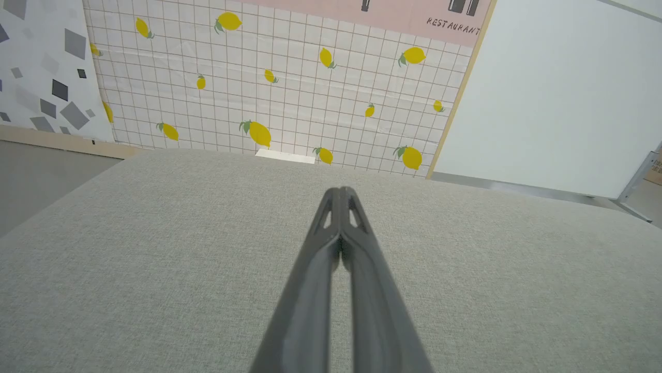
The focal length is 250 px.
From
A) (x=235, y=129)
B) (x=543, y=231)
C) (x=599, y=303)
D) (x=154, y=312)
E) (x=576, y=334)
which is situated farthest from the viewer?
(x=235, y=129)

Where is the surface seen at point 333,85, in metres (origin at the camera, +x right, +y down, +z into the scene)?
(0.015, -0.309, 0.863)

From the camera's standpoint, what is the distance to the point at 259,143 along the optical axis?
972mm

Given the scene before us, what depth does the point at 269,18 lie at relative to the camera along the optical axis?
0.770 metres

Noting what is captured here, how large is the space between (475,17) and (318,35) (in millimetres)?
486

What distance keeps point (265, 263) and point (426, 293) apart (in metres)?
0.161

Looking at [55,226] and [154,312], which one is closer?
[154,312]

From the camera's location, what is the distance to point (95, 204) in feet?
0.997

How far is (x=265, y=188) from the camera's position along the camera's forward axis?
371 millimetres

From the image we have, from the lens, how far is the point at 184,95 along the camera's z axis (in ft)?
2.914

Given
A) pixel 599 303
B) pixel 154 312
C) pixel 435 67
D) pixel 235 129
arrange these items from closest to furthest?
pixel 154 312 < pixel 599 303 < pixel 435 67 < pixel 235 129

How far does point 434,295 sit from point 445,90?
79.8 centimetres

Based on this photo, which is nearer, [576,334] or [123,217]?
[576,334]

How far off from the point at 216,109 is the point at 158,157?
1.750ft

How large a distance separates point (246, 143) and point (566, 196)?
1563 millimetres

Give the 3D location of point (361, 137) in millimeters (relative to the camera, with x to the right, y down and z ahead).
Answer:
(120, -147, 949)

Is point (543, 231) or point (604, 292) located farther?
point (543, 231)

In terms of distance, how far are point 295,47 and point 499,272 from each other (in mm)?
799

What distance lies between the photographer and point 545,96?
3.305 ft

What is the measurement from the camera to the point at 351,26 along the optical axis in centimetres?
77.7

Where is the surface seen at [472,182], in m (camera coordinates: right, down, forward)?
(0.690, 0.025, 1.207)

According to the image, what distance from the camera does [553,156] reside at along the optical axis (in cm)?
113.7

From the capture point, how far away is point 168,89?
2.888 ft
